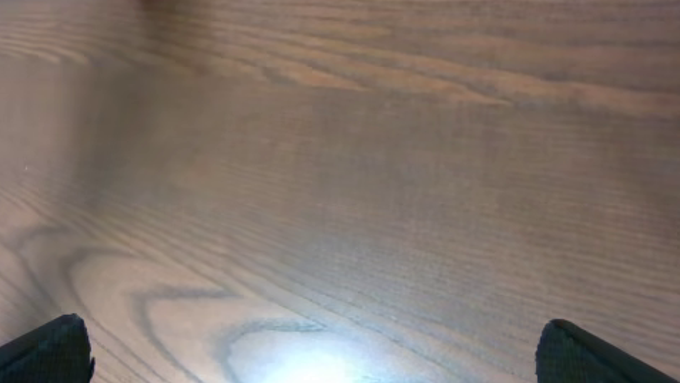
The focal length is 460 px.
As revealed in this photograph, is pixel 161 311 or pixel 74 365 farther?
pixel 161 311

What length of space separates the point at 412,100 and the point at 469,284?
0.446 ft

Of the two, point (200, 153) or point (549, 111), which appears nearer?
point (549, 111)

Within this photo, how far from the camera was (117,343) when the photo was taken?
0.395 meters

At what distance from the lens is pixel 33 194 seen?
0.488 m

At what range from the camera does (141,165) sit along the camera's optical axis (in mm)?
434

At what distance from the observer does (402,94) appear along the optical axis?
0.347 metres

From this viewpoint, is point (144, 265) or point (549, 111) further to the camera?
point (144, 265)

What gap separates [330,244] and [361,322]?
0.060 metres

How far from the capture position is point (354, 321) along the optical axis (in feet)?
1.053

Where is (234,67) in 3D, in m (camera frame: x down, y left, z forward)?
(-0.114, 0.097, 0.418)

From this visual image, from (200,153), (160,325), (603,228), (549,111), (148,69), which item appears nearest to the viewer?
(603,228)

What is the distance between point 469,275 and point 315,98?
7.12 inches

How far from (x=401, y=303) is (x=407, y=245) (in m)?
0.039

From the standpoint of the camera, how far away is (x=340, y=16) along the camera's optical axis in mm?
385

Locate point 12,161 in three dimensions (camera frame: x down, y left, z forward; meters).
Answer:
(-0.035, 0.389, 0.519)

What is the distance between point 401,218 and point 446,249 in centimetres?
3.8

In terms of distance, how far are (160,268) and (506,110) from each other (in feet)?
1.005

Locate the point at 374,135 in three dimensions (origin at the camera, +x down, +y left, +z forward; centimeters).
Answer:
(-4.2, -2.5, 34.8)

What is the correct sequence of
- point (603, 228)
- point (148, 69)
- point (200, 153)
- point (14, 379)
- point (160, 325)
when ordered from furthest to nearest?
point (148, 69) > point (200, 153) > point (160, 325) > point (603, 228) > point (14, 379)

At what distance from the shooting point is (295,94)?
38.4 cm

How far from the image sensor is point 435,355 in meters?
0.296

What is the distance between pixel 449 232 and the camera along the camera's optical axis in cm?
31.1
